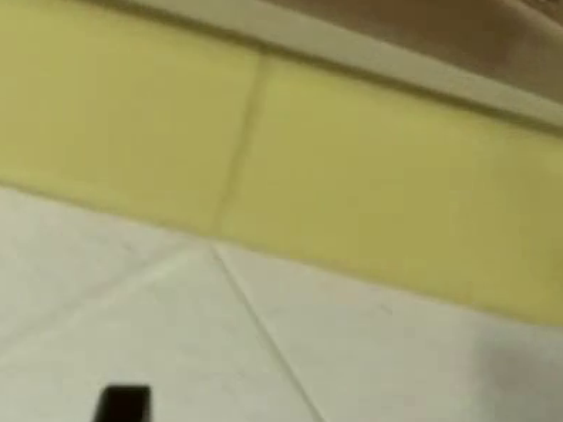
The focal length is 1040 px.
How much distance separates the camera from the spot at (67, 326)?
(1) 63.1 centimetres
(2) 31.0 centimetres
(2) 31.0 centimetres
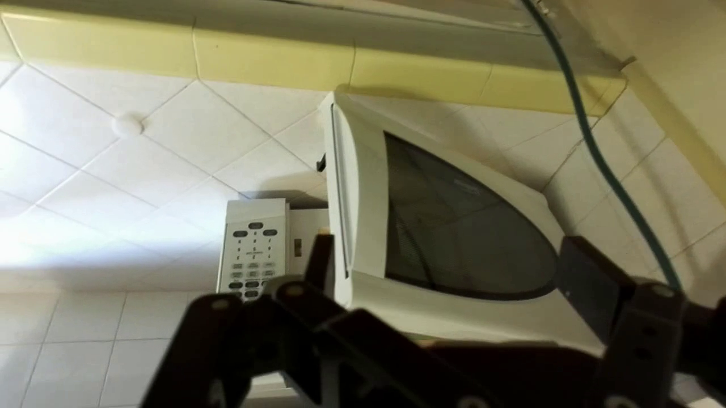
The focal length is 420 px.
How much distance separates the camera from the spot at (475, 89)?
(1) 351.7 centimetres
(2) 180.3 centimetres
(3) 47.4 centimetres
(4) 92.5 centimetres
(3) 47.4 centimetres
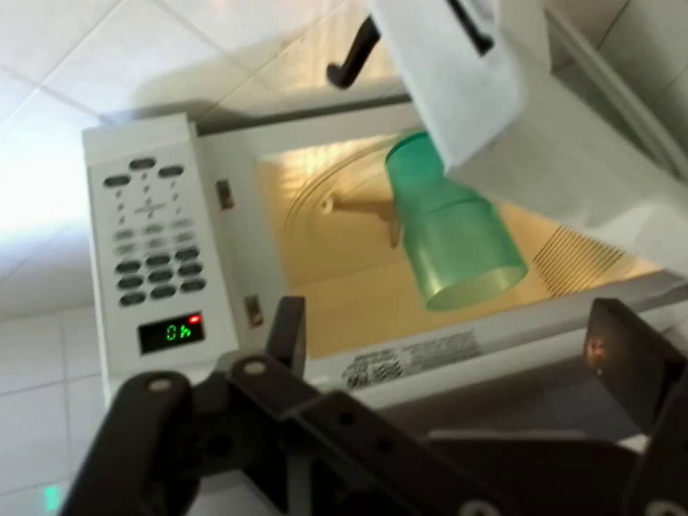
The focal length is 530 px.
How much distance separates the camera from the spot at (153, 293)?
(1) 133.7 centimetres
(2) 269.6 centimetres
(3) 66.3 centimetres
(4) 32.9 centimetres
(4) 32.9 centimetres
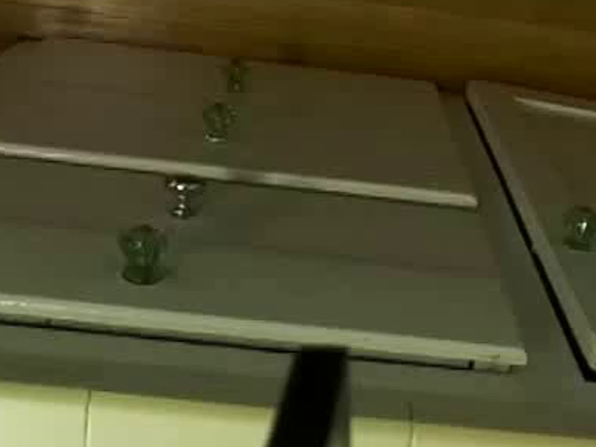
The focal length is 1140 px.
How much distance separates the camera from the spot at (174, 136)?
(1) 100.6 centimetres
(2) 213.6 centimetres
(1) 100.6 centimetres
